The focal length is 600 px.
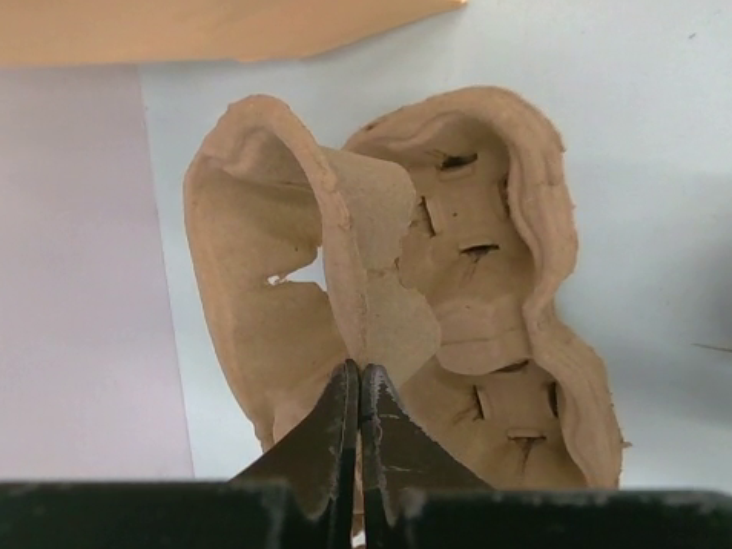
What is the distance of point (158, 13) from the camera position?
7.97 inches

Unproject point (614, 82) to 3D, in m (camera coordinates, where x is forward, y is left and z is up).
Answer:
(0.280, -0.115, 0.088)

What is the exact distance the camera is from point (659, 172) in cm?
28.1

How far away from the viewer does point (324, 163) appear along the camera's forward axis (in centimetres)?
14.4

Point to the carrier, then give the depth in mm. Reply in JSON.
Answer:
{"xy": [485, 246], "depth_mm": 292}

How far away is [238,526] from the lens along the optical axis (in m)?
0.03

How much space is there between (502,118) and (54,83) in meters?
0.29

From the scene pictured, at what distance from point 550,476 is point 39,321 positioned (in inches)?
12.90

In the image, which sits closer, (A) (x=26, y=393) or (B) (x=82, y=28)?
(B) (x=82, y=28)

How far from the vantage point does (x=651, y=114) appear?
0.28 metres

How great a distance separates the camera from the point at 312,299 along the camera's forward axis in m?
0.21

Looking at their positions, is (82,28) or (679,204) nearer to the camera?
(82,28)

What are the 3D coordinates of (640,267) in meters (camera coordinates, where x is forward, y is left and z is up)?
(0.297, -0.136, 0.003)

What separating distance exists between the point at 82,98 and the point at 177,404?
25.2 centimetres

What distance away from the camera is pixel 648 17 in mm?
267

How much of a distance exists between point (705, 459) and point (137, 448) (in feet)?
1.32

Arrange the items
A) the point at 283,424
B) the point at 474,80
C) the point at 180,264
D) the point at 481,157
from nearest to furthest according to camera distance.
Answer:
1. the point at 283,424
2. the point at 481,157
3. the point at 474,80
4. the point at 180,264

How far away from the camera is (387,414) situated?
0.11 meters
